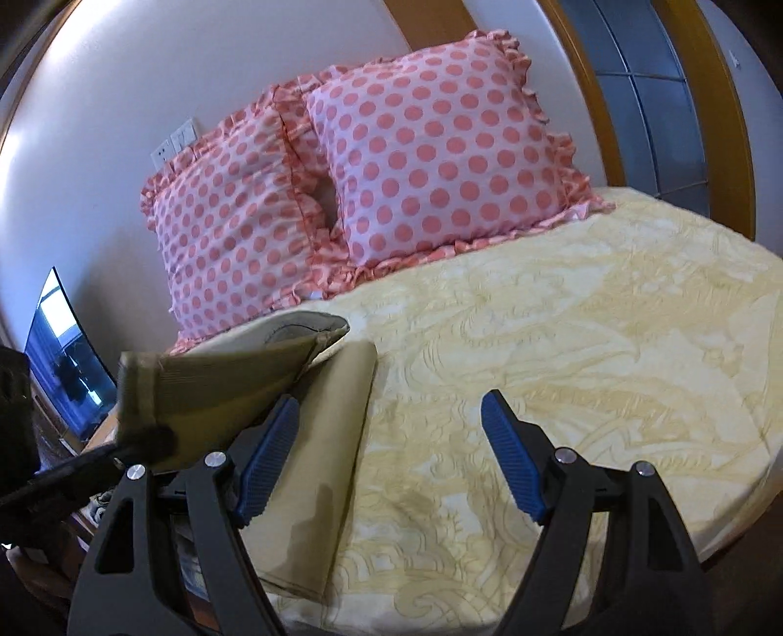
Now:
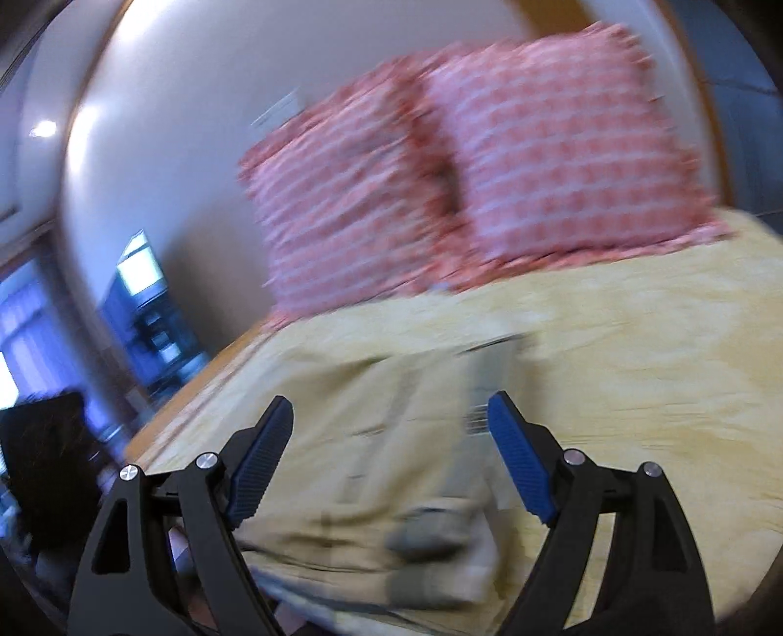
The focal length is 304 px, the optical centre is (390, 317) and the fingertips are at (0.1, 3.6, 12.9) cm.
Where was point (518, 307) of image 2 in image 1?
[382, 302]
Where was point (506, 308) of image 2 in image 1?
[371, 304]
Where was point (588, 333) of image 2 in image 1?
[442, 314]
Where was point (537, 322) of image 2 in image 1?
[396, 312]
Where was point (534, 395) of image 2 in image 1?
[383, 374]
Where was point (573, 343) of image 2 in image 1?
[424, 324]
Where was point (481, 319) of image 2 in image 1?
[350, 316]
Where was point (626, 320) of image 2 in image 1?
[483, 297]
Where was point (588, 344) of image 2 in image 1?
[439, 323]
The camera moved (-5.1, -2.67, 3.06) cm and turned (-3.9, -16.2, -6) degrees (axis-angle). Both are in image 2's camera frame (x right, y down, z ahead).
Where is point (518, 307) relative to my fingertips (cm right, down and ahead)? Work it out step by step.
Same point in image 1: (382, 302)
Lens distortion: too large to triangulate
Depth by eye ≈ 32.5 cm
Right of the camera ≈ 14.7 cm
Down from the camera ≈ -1.1 cm
From the fingertips = (right, down, depth) - fingertips = (14.7, -1.1, 32.5) - (0.1, 3.6, 12.9) = (14.6, -4.7, 19.6) cm
If I closed now, would that point be between the fingertips? no
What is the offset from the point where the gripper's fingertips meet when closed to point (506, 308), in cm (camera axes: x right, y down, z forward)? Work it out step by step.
Same point in image 1: (371, 304)
Lens distortion: too large to triangulate
Depth by eye ≈ 33.8 cm
Right of the camera ≈ 13.6 cm
Down from the camera ≈ -1.0 cm
From the fingertips = (right, down, depth) - fingertips = (13.6, -1.0, 33.8) - (0.1, 3.6, 12.9) = (13.5, -4.6, 20.9) cm
If I closed now, would that point be between the fingertips? no
